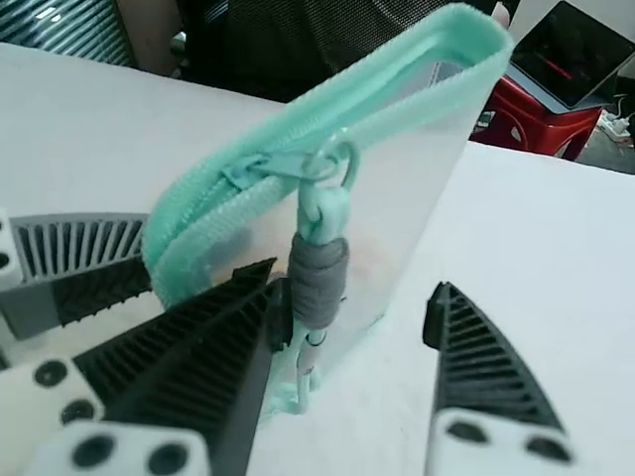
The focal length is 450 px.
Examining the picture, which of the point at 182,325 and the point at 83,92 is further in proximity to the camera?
the point at 83,92

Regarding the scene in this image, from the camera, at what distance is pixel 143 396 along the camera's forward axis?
83mm

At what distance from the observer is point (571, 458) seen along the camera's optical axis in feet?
0.278

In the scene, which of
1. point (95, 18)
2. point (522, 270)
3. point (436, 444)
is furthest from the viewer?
point (95, 18)

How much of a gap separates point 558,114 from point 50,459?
3.709ft

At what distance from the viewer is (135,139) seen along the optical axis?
0.424 meters

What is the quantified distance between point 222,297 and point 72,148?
1.207ft

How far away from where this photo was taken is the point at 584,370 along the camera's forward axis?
322 mm

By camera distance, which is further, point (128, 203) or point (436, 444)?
point (128, 203)

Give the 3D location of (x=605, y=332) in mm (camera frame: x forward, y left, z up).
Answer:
(344, -213, -72)

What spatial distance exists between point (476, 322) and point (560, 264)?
1.004 feet

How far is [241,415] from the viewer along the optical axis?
9.1 cm

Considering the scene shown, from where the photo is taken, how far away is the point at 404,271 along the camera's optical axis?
35.9 centimetres

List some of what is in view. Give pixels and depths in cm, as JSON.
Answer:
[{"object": "slider", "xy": [244, 170], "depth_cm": 11.5}]

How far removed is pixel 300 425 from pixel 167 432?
0.219 meters

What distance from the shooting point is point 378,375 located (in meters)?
0.302

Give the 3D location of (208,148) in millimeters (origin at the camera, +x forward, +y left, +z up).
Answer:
(425, 113, 86)

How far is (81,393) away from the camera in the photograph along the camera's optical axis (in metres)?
0.083
